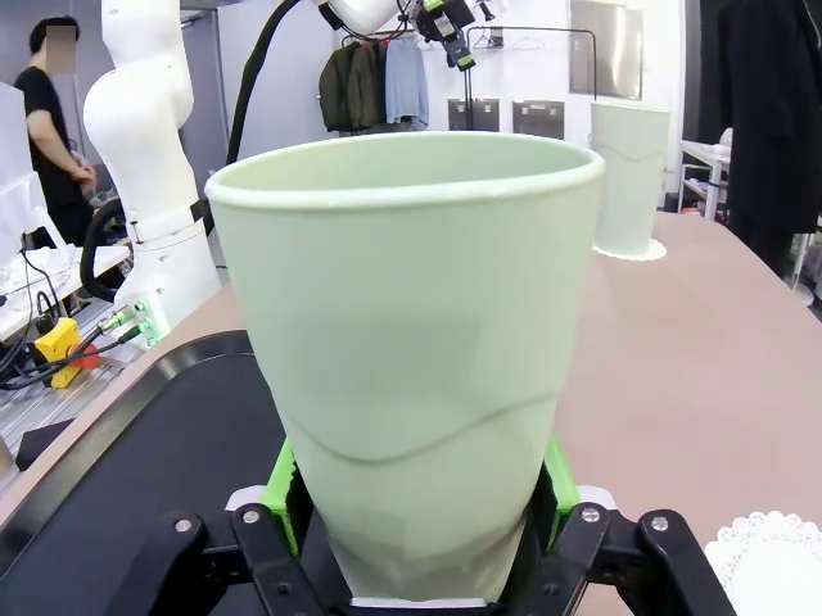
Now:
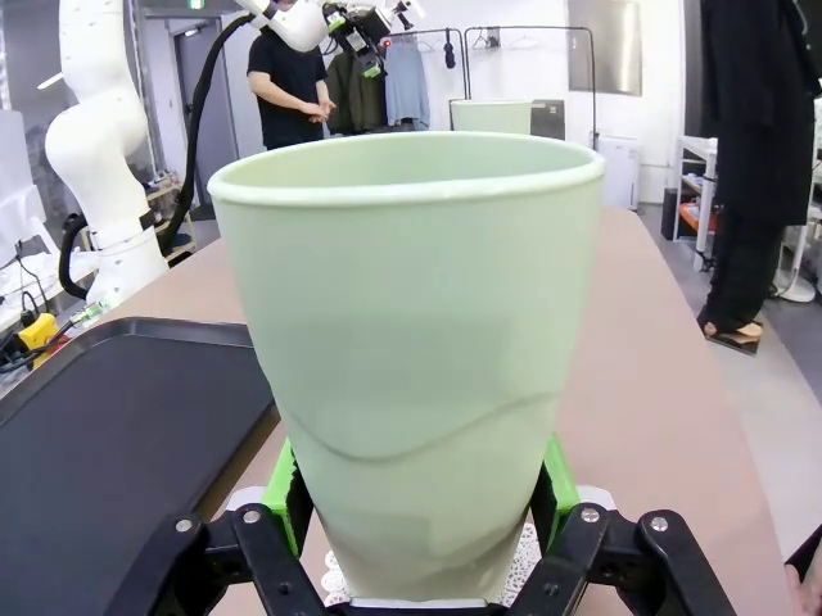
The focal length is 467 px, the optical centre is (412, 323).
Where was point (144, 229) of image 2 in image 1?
[195, 220]
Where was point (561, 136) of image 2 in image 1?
[561, 138]
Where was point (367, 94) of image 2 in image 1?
[367, 90]
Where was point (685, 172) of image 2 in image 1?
[687, 177]
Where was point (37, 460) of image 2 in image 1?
hidden
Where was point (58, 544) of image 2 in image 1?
out of view
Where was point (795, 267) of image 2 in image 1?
[796, 273]
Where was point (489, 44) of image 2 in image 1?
[492, 44]
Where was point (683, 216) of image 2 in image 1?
hidden
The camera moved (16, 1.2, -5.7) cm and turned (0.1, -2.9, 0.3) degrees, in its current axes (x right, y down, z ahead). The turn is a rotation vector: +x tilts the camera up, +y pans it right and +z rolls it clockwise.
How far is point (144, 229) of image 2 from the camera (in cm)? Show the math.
In image 1: (195, 220)
Lens distortion: too large to triangulate
Estimated depth ≈ 65.2 cm
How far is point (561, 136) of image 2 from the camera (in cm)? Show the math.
In image 1: (561, 138)
Lens distortion: too large to triangulate
Estimated depth ≈ 347.0 cm
